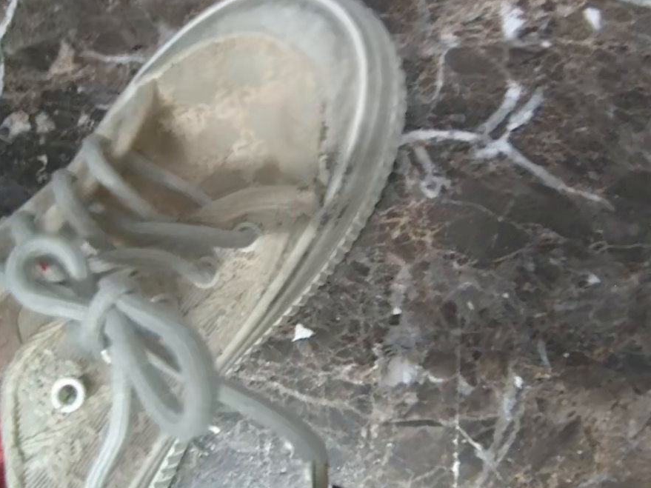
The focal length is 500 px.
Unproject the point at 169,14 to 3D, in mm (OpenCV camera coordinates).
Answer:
(-72, -98, 222)

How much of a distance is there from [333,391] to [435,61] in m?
0.131

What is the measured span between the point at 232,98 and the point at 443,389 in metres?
0.126

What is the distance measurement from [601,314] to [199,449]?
0.530 ft

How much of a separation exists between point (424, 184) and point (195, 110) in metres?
0.093

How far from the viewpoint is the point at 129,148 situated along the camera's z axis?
0.152 metres

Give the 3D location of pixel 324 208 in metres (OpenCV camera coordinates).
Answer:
(-0.001, -0.011, 0.160)

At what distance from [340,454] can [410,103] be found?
0.436 ft

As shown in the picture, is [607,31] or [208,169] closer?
[208,169]

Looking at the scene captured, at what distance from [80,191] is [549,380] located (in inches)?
6.77

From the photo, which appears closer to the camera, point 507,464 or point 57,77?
point 507,464

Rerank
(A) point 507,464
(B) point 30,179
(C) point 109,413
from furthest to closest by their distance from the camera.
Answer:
(B) point 30,179 → (A) point 507,464 → (C) point 109,413

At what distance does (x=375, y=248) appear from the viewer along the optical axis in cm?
20.0

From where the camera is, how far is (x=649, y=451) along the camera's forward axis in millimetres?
181

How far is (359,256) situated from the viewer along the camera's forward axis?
0.659 feet

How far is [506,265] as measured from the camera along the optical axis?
19.3 cm

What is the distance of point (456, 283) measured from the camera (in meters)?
0.195

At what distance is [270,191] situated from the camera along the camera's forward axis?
0.156 meters

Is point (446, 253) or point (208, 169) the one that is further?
point (446, 253)

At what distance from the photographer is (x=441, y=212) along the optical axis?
0.199 metres

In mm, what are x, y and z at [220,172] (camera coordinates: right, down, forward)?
(-35, -22, 162)

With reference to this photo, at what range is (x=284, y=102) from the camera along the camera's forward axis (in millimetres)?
161

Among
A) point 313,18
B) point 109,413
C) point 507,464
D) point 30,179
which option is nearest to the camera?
point 109,413
